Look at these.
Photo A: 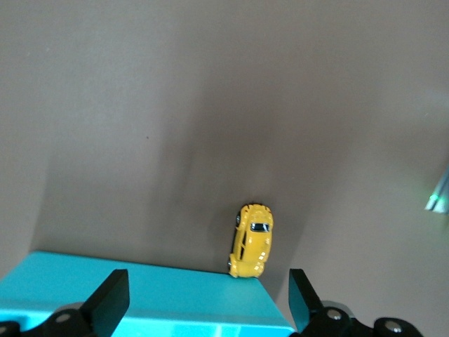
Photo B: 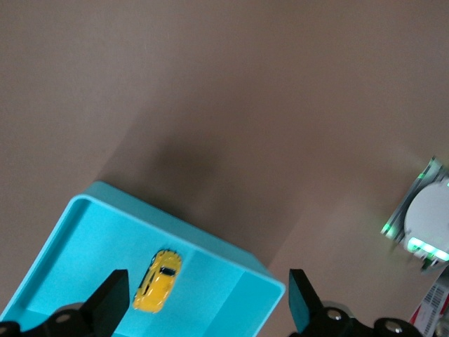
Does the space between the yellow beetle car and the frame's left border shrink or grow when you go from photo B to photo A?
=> grow
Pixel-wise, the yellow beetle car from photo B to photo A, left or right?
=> right
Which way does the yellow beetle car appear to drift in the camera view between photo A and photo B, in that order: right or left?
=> left
